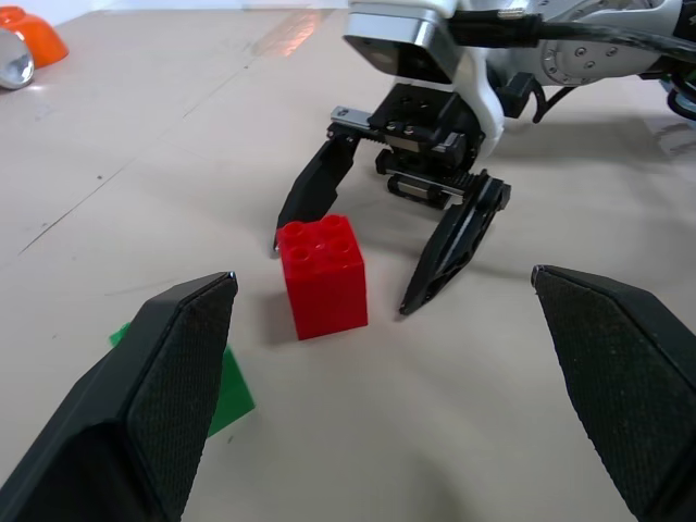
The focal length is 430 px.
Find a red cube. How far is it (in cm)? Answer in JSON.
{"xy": [320, 250], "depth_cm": 16.1}
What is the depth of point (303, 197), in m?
0.218
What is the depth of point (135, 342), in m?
0.067
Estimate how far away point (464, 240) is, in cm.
18.5
